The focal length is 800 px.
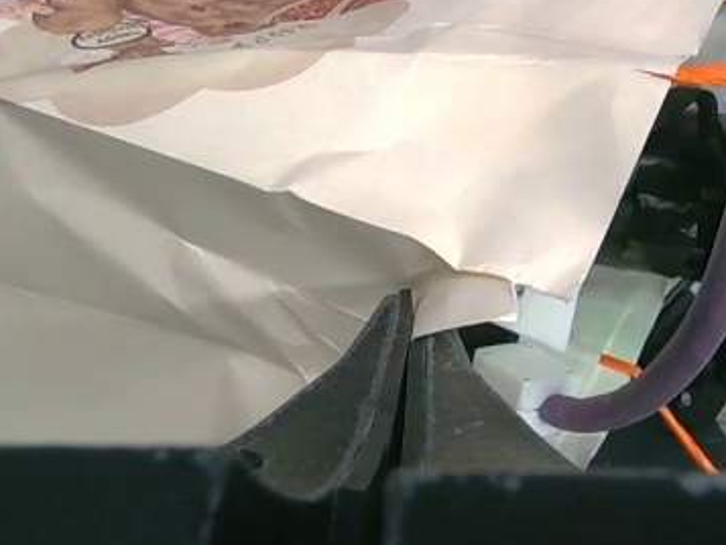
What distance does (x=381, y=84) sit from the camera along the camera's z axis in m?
0.165

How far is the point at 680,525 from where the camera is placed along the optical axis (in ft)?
0.103

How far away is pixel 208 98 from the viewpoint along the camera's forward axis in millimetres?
164

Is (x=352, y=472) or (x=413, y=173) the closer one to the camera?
(x=352, y=472)

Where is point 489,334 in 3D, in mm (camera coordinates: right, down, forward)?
(28, 14, 176)

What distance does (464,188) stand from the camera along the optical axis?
152mm

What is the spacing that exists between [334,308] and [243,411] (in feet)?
0.119

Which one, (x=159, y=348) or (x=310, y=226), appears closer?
(x=310, y=226)

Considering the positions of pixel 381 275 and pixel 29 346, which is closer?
pixel 381 275

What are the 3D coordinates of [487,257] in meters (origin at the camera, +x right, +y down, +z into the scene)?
(0.023, -0.003, 0.143)

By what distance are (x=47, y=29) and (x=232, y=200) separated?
3.50 inches

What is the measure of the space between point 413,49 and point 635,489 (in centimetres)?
15.0

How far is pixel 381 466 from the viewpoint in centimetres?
7.7

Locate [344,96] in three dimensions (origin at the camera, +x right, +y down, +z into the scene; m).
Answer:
(-0.004, -0.036, 0.163)

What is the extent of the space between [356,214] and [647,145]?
0.123 meters

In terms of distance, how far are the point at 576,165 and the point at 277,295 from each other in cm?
6.5

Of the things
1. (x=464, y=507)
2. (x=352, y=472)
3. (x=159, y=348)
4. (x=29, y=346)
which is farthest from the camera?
(x=29, y=346)

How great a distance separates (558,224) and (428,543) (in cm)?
12.4

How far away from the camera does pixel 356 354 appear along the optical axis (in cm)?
11.3

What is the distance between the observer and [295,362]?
16.4 centimetres

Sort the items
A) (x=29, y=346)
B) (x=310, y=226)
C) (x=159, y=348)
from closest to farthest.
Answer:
(x=310, y=226) < (x=159, y=348) < (x=29, y=346)

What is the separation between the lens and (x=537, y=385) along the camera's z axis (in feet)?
0.559

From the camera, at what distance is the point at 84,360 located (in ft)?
0.657
